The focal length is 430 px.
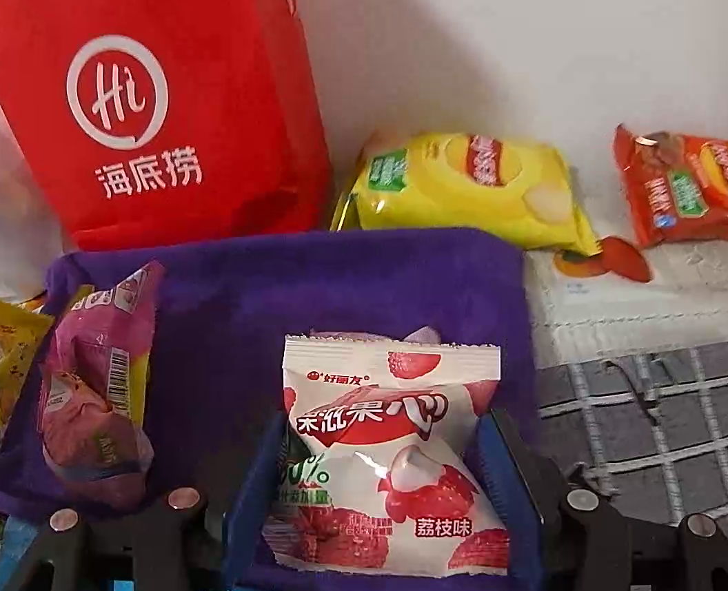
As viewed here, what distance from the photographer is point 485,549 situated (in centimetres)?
7.9

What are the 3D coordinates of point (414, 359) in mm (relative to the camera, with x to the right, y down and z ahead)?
(15, 19, 124)

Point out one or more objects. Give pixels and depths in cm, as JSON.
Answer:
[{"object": "pink bag", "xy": [100, 385], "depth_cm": 19.8}, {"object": "grey checked cover", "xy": [720, 426], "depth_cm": 17.3}, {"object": "orange chip bag", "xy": [700, 192], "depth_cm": 27.0}, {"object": "yellow chip bag", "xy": [465, 185], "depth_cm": 28.9}]

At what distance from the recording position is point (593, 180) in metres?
0.358

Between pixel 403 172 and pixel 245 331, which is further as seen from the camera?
pixel 403 172

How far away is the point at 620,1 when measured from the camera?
9.86 inches

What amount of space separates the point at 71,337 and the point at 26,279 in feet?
0.683

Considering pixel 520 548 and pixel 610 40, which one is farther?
pixel 610 40

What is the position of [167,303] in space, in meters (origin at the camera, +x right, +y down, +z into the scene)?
(-0.143, 0.005, 0.286)

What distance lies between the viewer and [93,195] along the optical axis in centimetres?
28.0

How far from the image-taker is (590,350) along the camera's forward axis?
0.738 ft

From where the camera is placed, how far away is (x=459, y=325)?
231mm

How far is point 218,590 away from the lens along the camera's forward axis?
2.40 inches

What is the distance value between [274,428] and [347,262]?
0.178 m

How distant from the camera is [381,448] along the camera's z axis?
93 millimetres

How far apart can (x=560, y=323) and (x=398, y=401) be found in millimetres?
180

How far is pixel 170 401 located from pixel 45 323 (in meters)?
0.097

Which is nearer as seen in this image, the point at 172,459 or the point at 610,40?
the point at 172,459
